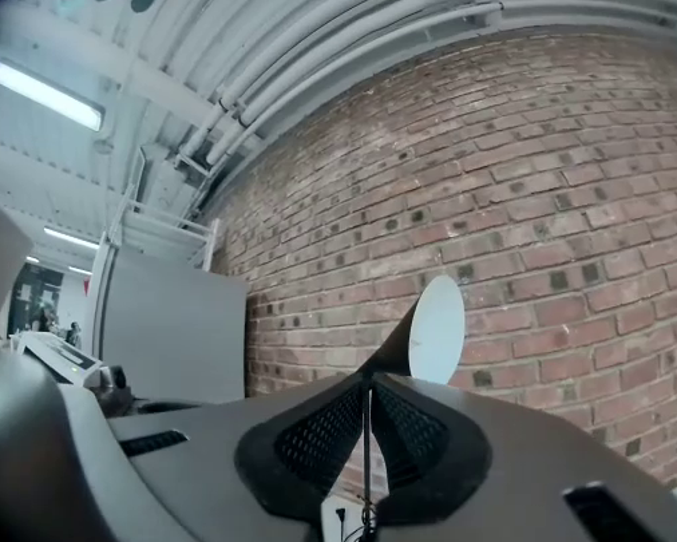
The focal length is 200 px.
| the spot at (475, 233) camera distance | 40.2 cm |
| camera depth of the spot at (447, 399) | 6.8 cm |
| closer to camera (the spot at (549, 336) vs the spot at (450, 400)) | The spot at (450, 400) |
